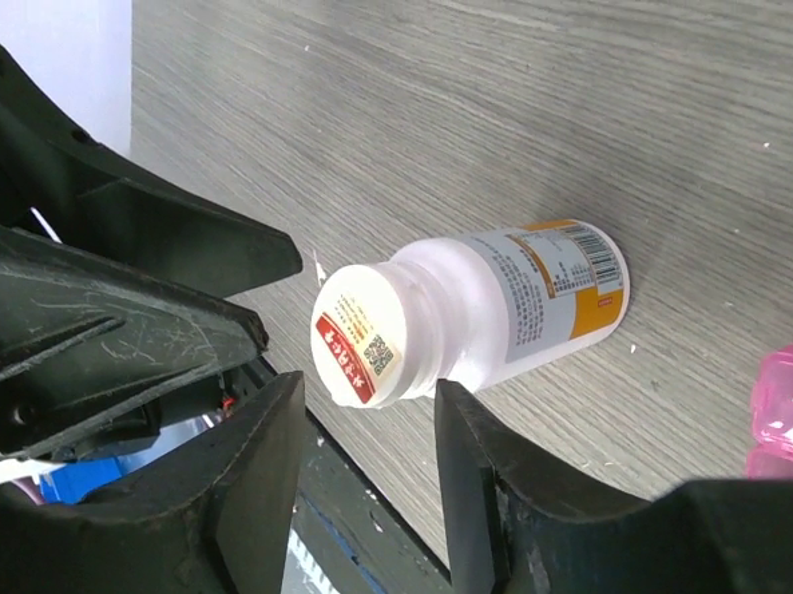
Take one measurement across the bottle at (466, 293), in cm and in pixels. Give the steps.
True span: about 4.5 cm
Endpoints: (457, 237), (482, 388)
Apparent span = sqrt((482 - 457)^2 + (388 - 237)^2) = 153 px
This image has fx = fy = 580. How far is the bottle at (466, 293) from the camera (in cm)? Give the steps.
Distance from the camera = focal length * true span / apparent span = 580 * 4.5 / 153 = 17.1 cm
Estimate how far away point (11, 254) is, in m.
0.14
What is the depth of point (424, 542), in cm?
33.6
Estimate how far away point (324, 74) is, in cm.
31.5
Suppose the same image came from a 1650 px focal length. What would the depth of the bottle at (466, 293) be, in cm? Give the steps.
Distance from the camera = focal length * true span / apparent span = 1650 * 4.5 / 153 = 48.5 cm
